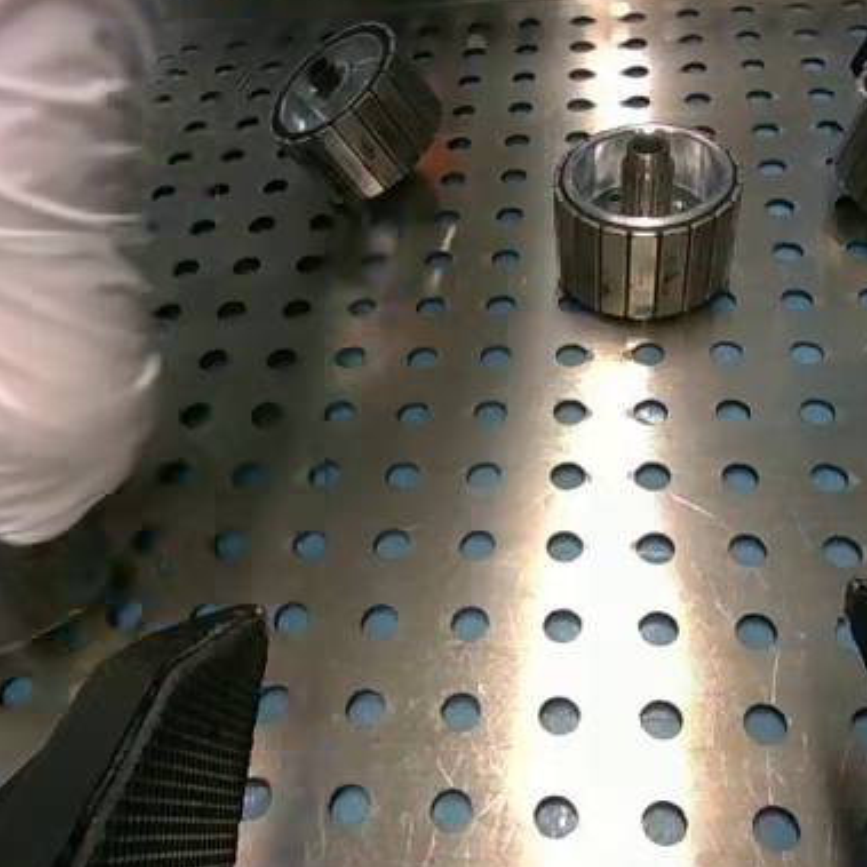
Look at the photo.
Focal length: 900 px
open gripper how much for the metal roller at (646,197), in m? 0.036 metres
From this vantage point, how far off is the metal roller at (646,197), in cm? 18.6 centimetres
